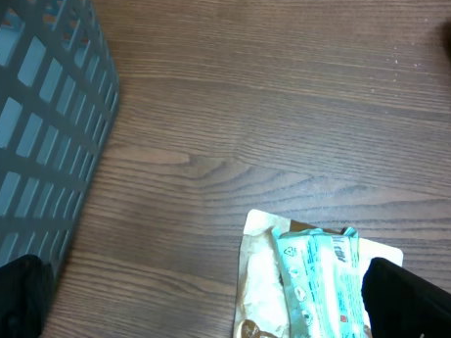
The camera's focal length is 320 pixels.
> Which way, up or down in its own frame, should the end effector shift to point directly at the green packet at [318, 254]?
Down.
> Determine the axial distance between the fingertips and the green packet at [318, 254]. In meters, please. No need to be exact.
0.15 meters.
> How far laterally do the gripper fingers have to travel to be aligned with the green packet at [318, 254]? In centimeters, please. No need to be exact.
Right: 11 centimeters.
